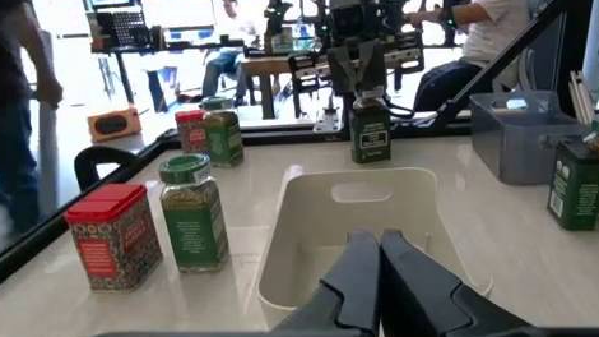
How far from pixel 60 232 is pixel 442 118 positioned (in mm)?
636

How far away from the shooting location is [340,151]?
72.0cm

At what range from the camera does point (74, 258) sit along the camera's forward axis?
0.492 meters

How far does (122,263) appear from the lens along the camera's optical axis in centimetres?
39.7

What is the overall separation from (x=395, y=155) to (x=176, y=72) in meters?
2.952

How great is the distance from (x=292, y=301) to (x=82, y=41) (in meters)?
3.556

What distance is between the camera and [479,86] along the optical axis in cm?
76.4

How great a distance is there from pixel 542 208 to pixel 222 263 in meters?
0.383

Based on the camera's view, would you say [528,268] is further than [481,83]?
No

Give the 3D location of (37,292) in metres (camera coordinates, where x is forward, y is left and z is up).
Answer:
(0.439, 0.266, -0.127)

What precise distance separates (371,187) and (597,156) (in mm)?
237

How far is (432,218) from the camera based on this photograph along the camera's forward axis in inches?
14.76

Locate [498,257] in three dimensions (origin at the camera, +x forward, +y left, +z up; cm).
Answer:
(40.1, -20.3, -9.0)

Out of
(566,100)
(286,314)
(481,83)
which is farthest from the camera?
(481,83)

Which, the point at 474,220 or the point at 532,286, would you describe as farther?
the point at 474,220

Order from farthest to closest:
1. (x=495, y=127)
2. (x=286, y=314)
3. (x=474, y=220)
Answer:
(x=495, y=127) → (x=474, y=220) → (x=286, y=314)

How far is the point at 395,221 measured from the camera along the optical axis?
406 millimetres

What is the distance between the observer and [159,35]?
308.2 centimetres

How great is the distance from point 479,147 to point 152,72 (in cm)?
306.3

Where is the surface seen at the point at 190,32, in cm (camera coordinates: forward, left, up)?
(337.0, 85.0, 106.9)

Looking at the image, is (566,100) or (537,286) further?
(566,100)

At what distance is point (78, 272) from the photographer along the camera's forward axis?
46.7 centimetres

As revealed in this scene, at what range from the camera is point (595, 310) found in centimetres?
32.1
